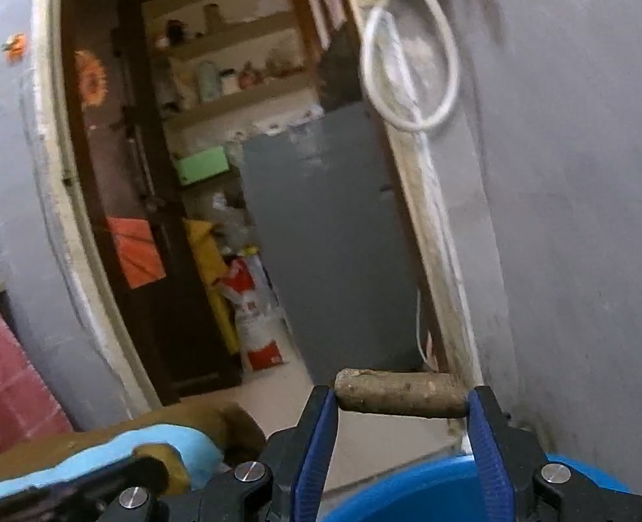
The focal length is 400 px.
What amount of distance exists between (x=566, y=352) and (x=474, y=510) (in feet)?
1.36

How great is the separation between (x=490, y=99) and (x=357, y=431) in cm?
91.0

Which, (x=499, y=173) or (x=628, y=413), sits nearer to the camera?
(x=628, y=413)

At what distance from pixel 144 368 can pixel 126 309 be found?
136 millimetres

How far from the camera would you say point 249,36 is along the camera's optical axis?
6.157ft

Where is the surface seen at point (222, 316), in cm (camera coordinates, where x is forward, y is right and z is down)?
(166.4, -42.5, 23.0)

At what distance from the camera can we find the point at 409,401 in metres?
0.11

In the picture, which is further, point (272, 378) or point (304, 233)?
point (272, 378)

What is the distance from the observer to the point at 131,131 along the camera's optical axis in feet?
4.74

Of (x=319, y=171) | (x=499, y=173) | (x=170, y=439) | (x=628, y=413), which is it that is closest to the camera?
(x=170, y=439)

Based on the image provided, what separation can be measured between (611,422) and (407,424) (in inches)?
23.76

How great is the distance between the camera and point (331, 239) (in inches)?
44.46

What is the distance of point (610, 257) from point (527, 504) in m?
0.49

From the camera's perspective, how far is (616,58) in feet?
1.00

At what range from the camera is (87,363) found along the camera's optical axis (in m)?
0.74

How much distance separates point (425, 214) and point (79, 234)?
2.334ft

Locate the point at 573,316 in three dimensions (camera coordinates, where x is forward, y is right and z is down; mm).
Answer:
(542, 400, 85)

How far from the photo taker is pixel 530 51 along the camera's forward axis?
449 millimetres

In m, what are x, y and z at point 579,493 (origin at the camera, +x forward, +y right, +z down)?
(0.057, 0.050, 0.046)

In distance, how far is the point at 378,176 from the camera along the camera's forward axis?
1116mm

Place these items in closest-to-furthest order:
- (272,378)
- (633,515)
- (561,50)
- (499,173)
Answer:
(633,515) → (561,50) → (499,173) → (272,378)

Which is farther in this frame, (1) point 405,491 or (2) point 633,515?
(1) point 405,491

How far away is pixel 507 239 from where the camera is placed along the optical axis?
0.70 meters
